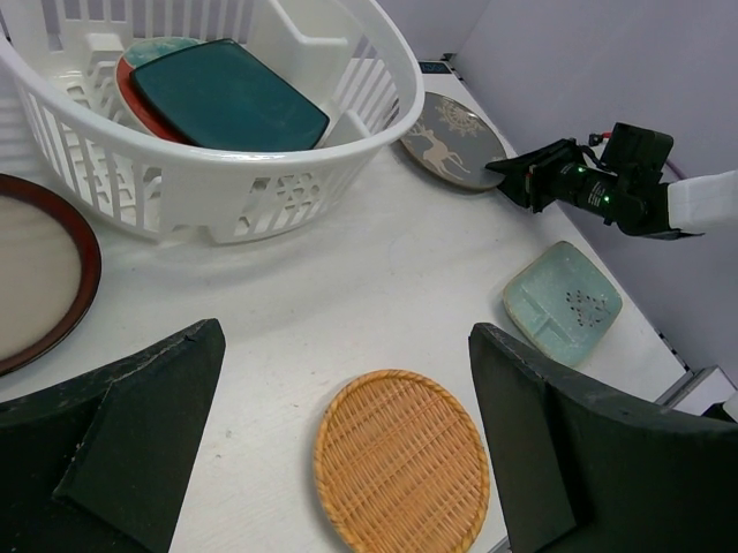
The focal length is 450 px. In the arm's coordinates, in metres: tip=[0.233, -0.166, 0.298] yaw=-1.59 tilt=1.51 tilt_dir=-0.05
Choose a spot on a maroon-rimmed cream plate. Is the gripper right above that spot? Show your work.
Maroon-rimmed cream plate: at (27, 233)
Going straight down, the gripper lands at: (215, 488)
Error right in the picture ≈ -0.205 m
Error up in the picture ≈ 0.196 m
Picture right, in the arm's axes = (cos(yaw), sin(yaw)) = (cos(-1.59), sin(-1.59)) = (-0.019, -1.000)
Picture up, in the arm's axes = (-sin(yaw), cos(yaw)) = (1.000, -0.019)
Move = error right × picture right + error up × picture up = -0.205 × (-0.019, -1.000) + 0.196 × (1.000, -0.019) = (0.200, 0.201) m
Goal = tip + move = (0.233, -0.166) + (0.200, 0.201) = (0.433, 0.035) m
Length of the move = √(0.200² + 0.201²) = 0.284 m
Lined up (within 0.02 m)? 0.284 ≥ 0.02, so no
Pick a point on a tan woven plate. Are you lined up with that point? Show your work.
Tan woven plate: at (400, 457)
Going straight down, the gripper lands at: (215, 488)
Error right in the picture ≈ 0.162 m
Error up in the picture ≈ 0.038 m
Picture right, in the arm's axes = (cos(yaw), sin(yaw)) = (cos(-1.59), sin(-1.59)) = (-0.019, -1.000)
Picture up, in the arm's axes = (-sin(yaw), cos(yaw)) = (1.000, -0.019)
Move = error right × picture right + error up × picture up = 0.162 × (-0.019, -1.000) + 0.038 × (1.000, -0.019) = (0.035, -0.163) m
Goal = tip + move = (0.233, -0.166) + (0.035, -0.163) = (0.268, -0.329) m
Length of the move = √(0.035² + (-0.163)²) = 0.167 m
Lined up (within 0.02 m)? 0.167 ≥ 0.02, so no
